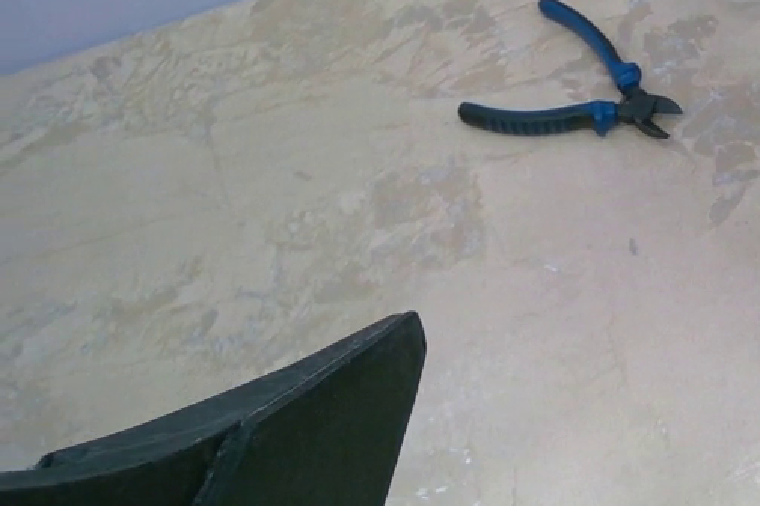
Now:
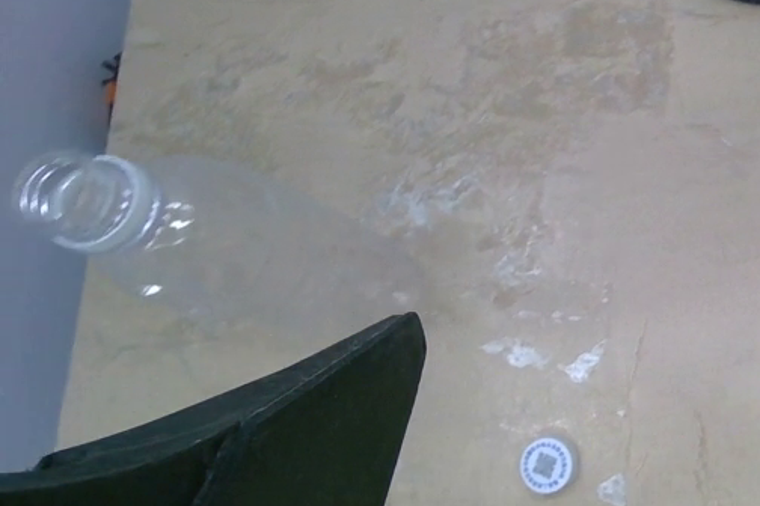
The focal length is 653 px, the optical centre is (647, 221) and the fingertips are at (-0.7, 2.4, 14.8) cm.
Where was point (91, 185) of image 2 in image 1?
out of view
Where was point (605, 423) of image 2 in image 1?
out of view
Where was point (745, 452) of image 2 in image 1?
out of view
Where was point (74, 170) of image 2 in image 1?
out of view
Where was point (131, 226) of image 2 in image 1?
out of view
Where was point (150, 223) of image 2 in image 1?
out of view
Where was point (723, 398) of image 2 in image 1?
out of view
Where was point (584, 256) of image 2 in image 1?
[437, 422]
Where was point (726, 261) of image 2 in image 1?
[578, 384]
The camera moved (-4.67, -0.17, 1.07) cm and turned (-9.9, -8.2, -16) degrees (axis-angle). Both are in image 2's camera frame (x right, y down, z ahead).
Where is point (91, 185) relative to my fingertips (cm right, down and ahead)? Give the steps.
In image 1: out of view, so can't triangulate
Depth by eye ≈ 20.6 cm
Right of the camera ≈ -17.8 cm
Down from the camera ≈ -1.2 cm
From the fingertips = (right, down, depth) - fingertips = (-17.8, -1.2, 20.6) - (-0.7, 2.4, 14.8) = (-17.1, -3.6, 5.8) cm
Would closing now pinch that exact spot? no
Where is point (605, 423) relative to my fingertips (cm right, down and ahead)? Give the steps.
In image 1: out of view, so can't triangulate
Depth by eye ≈ 36.6 cm
Right of the camera = (x - centre x) * depth / focal length = (605 - 647) * 36.6 / 653 = -2.4 cm
Down from the camera = (y - centre y) * depth / focal length = (423 - 221) * 36.6 / 653 = 11.3 cm
From the fingertips = (right, down, depth) - fingertips = (-2.4, 11.3, 36.6) - (-0.7, 2.4, 14.8) = (-1.7, 8.9, 21.8) cm
Would closing now pinch that exact spot? no
